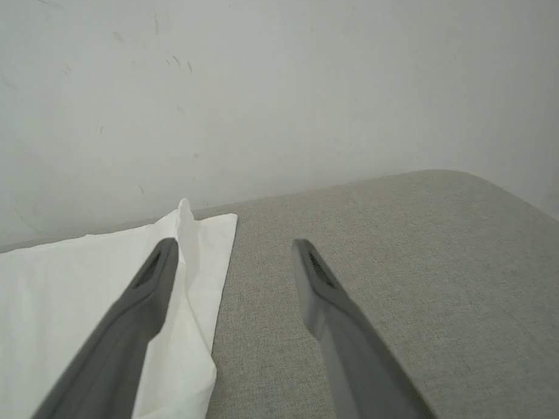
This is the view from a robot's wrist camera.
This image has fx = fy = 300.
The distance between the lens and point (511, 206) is 39.7 cm.
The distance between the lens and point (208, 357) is 23.2 cm.
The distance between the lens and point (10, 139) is 46.5 cm.
